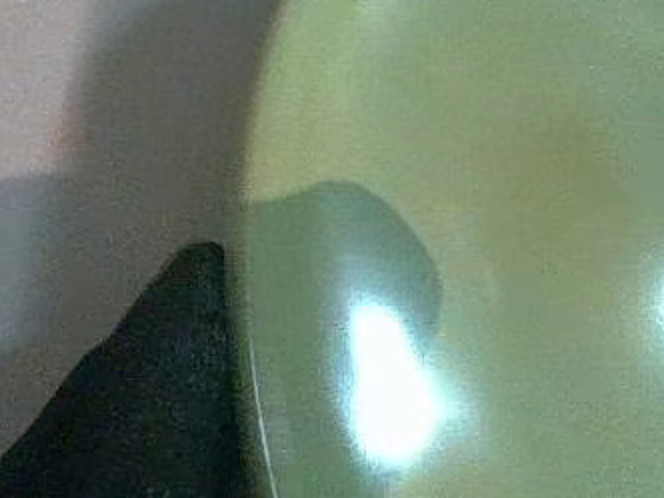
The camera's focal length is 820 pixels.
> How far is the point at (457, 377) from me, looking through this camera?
11.3 cm
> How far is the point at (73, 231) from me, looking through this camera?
11.2 cm
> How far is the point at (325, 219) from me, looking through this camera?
10.8 cm
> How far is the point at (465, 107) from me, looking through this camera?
13.8 cm
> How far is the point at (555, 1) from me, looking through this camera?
16.4 cm
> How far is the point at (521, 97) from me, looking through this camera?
15.0 cm
